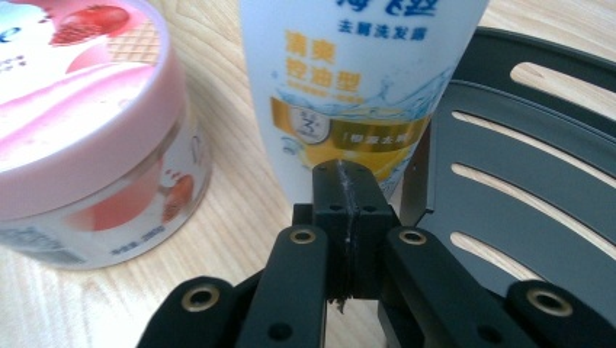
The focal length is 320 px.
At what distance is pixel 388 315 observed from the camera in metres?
0.072

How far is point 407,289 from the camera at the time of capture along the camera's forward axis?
0.061m

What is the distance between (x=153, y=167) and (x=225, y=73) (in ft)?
0.381

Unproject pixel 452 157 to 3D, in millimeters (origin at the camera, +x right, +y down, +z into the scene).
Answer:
(78, -9, 170)

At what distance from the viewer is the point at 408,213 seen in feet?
0.407

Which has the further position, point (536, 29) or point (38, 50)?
point (536, 29)

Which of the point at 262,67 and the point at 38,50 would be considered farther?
the point at 38,50

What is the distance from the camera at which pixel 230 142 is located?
0.174 m

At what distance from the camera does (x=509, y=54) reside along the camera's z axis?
0.177 meters

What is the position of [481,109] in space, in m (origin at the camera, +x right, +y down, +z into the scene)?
(0.106, -0.039, 0.190)

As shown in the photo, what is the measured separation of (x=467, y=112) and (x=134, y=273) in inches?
7.69

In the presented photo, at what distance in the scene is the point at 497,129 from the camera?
0.184m

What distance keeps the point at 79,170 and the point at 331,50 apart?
78 mm

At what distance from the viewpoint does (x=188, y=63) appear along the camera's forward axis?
211mm

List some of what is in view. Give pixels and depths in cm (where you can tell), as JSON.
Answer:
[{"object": "black slotted fan-shaped rack", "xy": [539, 161], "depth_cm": 17.0}, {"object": "strawberry lid", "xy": [79, 122], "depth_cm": 8.7}, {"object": "shampoo bottle", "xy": [356, 87]}]

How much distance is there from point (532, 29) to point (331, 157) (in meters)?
0.253

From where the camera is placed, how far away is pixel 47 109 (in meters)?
0.089

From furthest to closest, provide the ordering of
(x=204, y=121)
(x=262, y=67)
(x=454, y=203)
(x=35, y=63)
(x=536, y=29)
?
1. (x=536, y=29)
2. (x=204, y=121)
3. (x=454, y=203)
4. (x=35, y=63)
5. (x=262, y=67)
